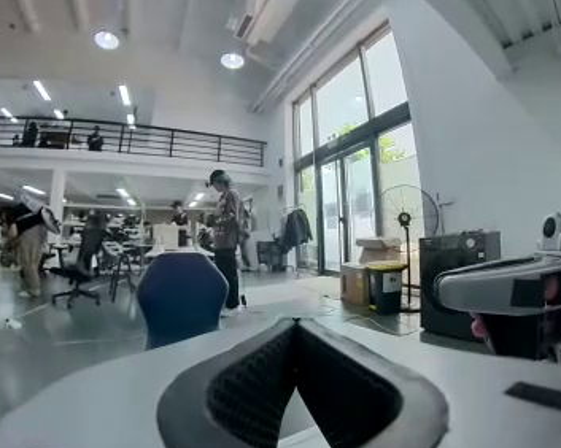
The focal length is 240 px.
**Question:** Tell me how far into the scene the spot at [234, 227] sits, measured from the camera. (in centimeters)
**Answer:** 268.8 cm

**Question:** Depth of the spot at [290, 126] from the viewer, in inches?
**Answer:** 226.3 in

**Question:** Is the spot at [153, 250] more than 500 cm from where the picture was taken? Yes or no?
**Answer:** No

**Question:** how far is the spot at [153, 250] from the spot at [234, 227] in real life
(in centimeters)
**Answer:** 88.8 cm

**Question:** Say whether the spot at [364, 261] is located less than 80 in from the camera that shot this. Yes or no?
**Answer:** No

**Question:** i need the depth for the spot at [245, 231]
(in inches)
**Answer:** 107.3 in

